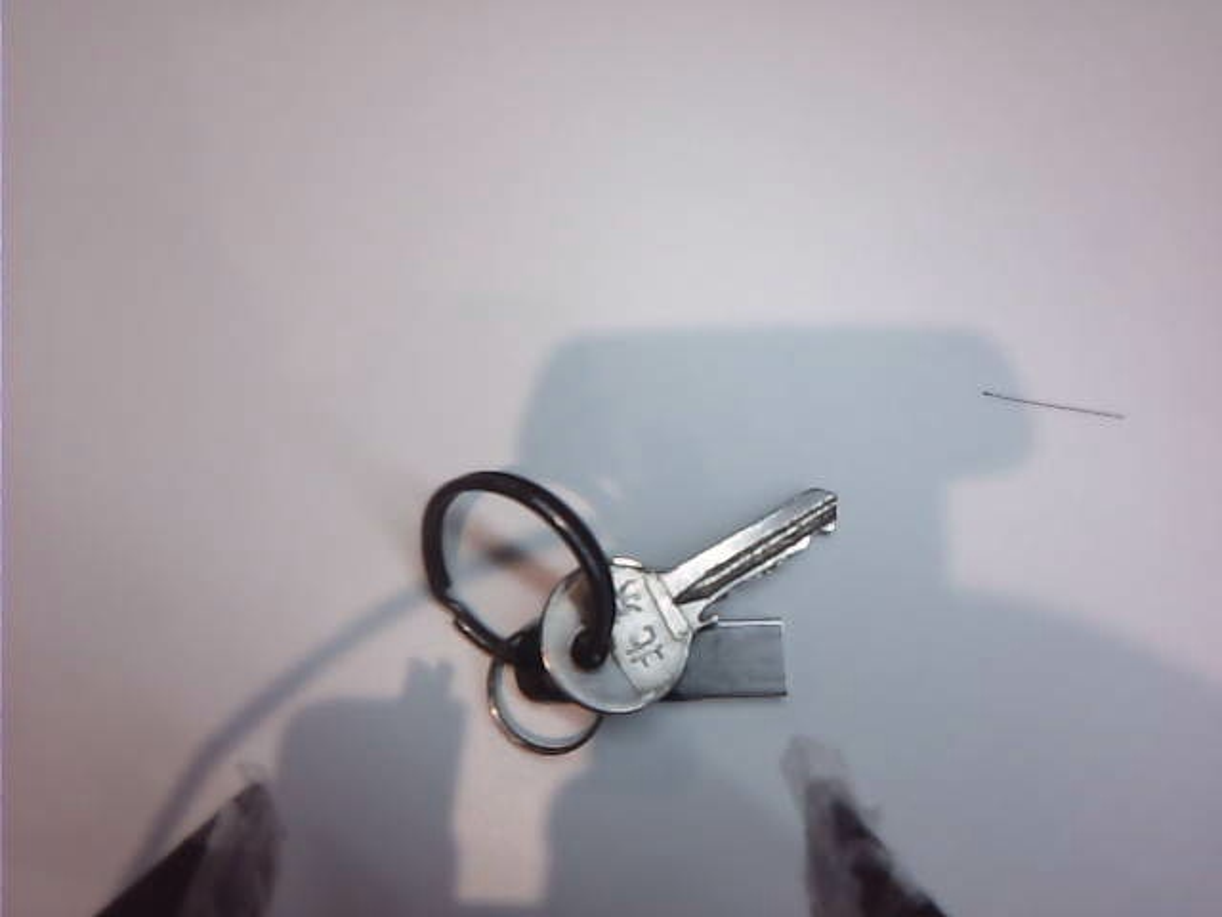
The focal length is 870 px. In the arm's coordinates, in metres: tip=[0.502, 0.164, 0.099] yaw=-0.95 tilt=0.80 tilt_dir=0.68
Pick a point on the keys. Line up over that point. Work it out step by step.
Keys: at (621, 616)
Where the gripper would land: (587, 754)
Offset right in the picture: about 0.006 m
Offset up in the picture: about 0.022 m
Picture right, in the arm's axes = (cos(yaw), sin(yaw)) = (cos(-0.95), sin(-0.95)) = (0.582, -0.813)
Picture up, in the arm's axes = (-sin(yaw), cos(yaw)) = (0.813, 0.582)
Move = offset right * picture right + offset up * picture up = 0.006 * (0.582, -0.813) + 0.022 * (0.813, 0.582) = (0.021, 0.008) m
New position = tip + move = (0.502, 0.164) + (0.021, 0.008) = (0.523, 0.172) m
Distance to move = sqrt(0.021^2 + 0.008^2) = 0.022 m
Already lined up (within 0.02 m)? 0.022 >= 0.02, so no
